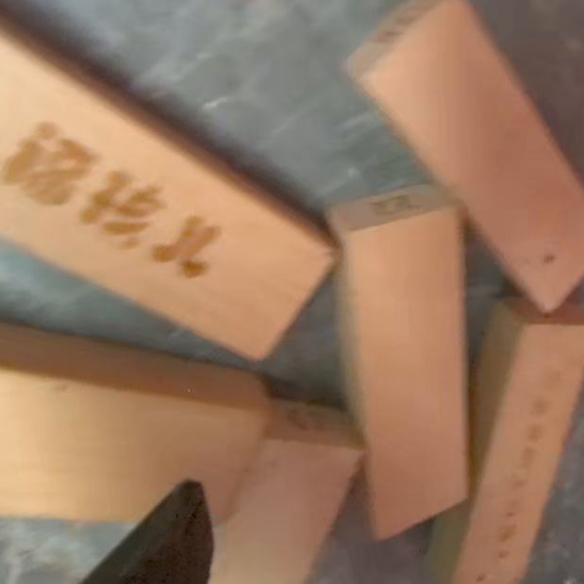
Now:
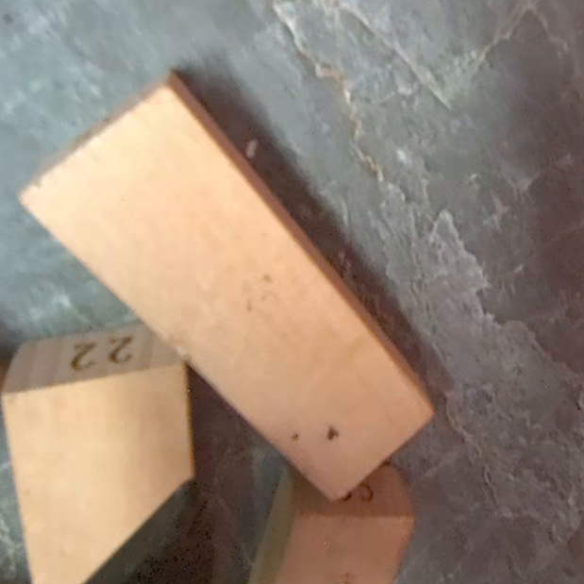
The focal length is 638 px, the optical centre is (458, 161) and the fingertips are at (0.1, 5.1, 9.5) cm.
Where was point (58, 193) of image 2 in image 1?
[387, 75]
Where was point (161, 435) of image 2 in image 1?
[446, 261]
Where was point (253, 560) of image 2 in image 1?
[472, 378]
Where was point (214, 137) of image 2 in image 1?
[481, 27]
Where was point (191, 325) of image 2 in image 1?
[465, 174]
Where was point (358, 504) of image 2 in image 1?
[560, 316]
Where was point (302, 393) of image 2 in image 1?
[532, 227]
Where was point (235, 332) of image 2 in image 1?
[492, 179]
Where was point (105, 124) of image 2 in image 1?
[409, 21]
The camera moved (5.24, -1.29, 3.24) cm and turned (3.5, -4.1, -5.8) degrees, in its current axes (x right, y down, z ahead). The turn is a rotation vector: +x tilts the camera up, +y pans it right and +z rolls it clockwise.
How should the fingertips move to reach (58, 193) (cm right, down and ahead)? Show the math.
Same point in image 1: (387, 75)
Lens distortion: small
Without the rotation = (387, 75) rotated by (-3.5, 4.1, 5.8) degrees = (440, 110)
Parallax in x = 440 - 58 = 382 px
Pixels from centre = 440 - 458 = -18 px
Depth = (focal length * move right - pixels from centre * move ahead) / parallax = (638 * 5.24 - (-18) * 3.24) / 382 = (3343.12 - (-58.32)) / 382 = 3401.44 / 382 = 8.9 cm
Right of the camera = (x - centre x) * depth / focal length = (58 - 458) * 8.9 / 638 = -5.6 cm
Down from the camera = (y - centre y) * depth / focal length = (193 - 161) * 8.9 / 638 = 0.4 cm
From the fingertips = (right, down, depth) - fingertips = (-5.6, 0.4, 8.9) - (0.1, 5.1, 9.5) = (-5.7, -4.7, -0.6) cm
Between the fingers? no
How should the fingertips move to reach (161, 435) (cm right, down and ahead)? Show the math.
Same point in image 1: (446, 261)
Lens distortion: small
Without the rotation = (446, 261) rotated by (-3.5, 4.1, 5.8) degrees = (480, 302)
Parallax in x = 480 - 161 = 319 px
Pixels from centre = 480 - 458 = 22 px
Depth = (focal length * move right - pixels from centre * move ahead) / parallax = (638 * 5.24 - 22 * 3.24) / 319 = (3343.12 - 71.28) / 319 = 3271.84 / 319 = 10.3 cm
Right of the camera ~ -4.8 cm
Down from the camera ~ 4.1 cm
From the fingertips = (right, down, depth) - fingertips = (-4.8, 4.1, 10.3) - (0.1, 5.1, 9.5) = (-4.9, -1.0, 0.8) cm
Between the fingers? maybe
